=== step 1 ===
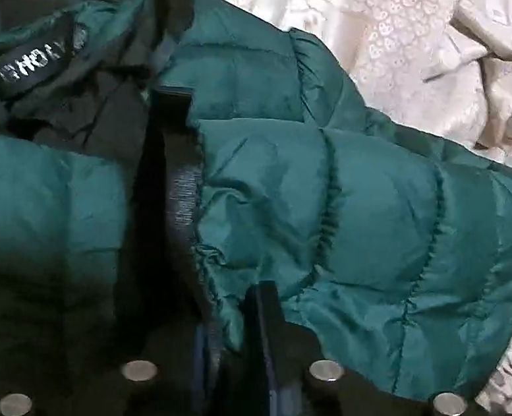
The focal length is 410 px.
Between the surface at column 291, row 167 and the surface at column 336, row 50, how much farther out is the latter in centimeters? ~18.9 cm
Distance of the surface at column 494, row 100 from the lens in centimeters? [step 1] ~45.9 cm
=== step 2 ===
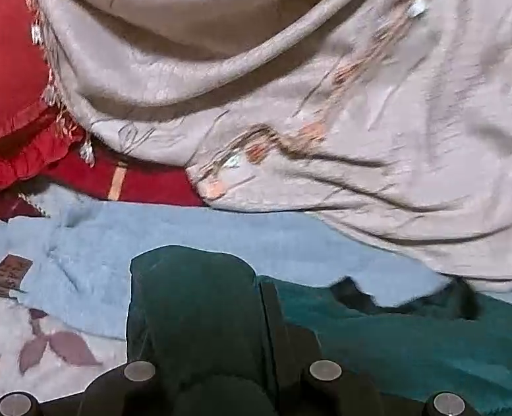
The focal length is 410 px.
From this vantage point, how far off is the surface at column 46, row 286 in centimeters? ~33.1 cm
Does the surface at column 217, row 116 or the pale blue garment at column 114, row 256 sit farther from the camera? The surface at column 217, row 116
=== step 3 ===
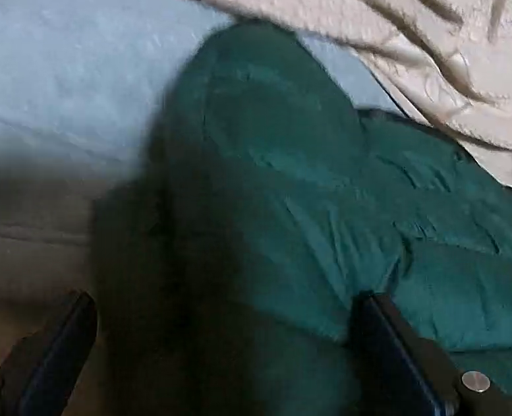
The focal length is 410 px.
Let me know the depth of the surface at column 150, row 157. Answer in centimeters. ~17.1 cm
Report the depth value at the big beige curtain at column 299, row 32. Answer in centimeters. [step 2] ~42.9 cm
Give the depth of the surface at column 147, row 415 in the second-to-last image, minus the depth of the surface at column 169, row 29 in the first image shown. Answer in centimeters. -11.9 cm
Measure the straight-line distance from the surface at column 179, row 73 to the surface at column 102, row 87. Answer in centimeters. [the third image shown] ~4.2 cm
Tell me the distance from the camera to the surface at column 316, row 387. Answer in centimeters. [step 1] ~7.7 cm
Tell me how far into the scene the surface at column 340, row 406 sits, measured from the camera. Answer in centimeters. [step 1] ~7.0 cm
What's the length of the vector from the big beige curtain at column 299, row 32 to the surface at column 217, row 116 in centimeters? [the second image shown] ~13.9 cm
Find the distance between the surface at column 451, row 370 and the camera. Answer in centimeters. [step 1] ~15.8 cm
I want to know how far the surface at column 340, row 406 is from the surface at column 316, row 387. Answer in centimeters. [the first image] ~0.8 cm
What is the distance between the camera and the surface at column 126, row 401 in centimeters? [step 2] ~7.3 cm
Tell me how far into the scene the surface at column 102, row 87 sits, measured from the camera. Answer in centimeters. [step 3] ~15.8 cm
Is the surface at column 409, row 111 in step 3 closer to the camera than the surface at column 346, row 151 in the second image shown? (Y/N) Y
